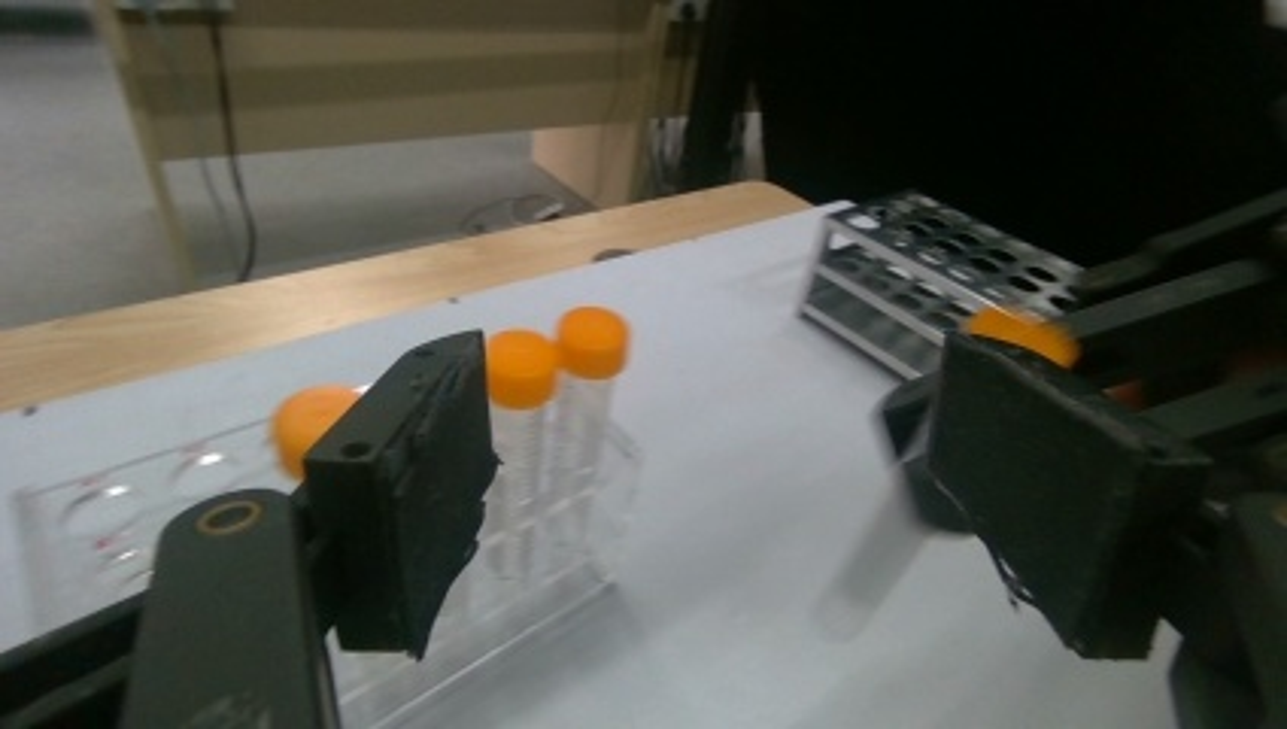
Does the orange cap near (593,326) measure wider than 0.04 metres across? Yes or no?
No.

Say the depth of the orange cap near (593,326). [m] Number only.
0.18

